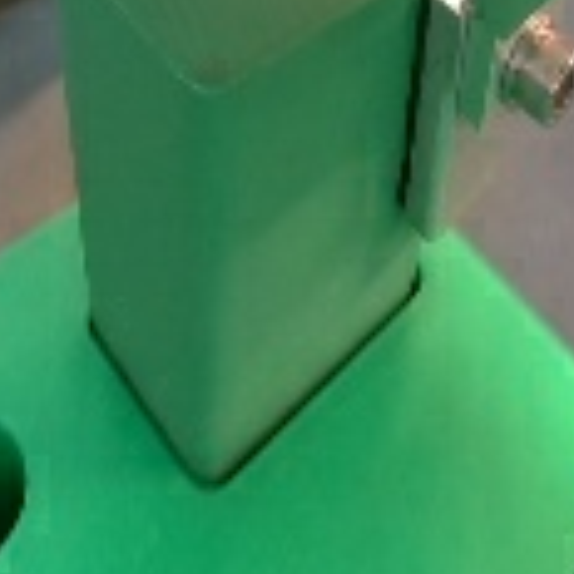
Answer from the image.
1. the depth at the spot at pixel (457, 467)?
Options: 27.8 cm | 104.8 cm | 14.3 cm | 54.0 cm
14.3 cm
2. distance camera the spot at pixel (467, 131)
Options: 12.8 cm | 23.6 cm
12.8 cm
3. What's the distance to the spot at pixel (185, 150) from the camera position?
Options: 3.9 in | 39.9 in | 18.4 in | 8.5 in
3.9 in
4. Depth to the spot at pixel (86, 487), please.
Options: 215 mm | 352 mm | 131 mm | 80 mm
131 mm
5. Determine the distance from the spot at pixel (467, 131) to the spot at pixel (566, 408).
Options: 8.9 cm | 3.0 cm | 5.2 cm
5.2 cm
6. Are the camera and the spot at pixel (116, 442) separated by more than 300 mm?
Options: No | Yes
No
